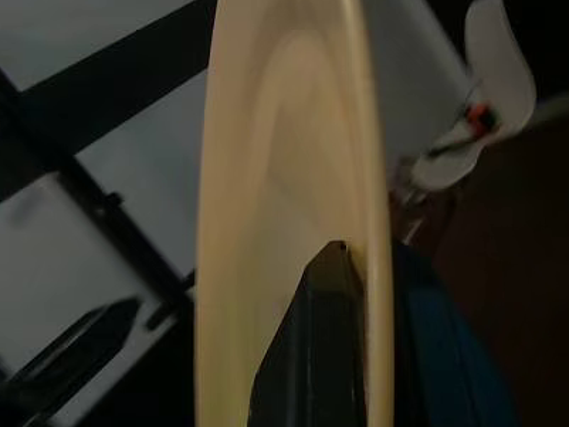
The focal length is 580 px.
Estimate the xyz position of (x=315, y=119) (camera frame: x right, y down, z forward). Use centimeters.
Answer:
(0.8, -2.3, 13.8)

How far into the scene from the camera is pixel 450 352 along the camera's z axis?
0.242 ft

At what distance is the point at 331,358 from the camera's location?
0.073 m

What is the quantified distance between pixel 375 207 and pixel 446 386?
2.3cm

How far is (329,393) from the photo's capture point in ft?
0.226

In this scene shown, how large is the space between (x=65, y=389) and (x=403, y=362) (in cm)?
24.7

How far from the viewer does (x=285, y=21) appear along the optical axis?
146 mm

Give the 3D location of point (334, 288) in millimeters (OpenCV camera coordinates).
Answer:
(7, 11, 84)

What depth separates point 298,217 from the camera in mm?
152

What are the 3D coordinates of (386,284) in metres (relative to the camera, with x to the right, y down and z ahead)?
(0.012, 0.008, 0.070)

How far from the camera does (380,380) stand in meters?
0.066

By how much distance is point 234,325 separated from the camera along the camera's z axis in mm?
202

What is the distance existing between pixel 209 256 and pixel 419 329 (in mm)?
149

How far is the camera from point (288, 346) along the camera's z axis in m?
0.078

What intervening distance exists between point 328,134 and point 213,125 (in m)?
0.083

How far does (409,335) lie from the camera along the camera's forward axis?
0.076m

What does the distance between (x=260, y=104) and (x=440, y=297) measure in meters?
0.105
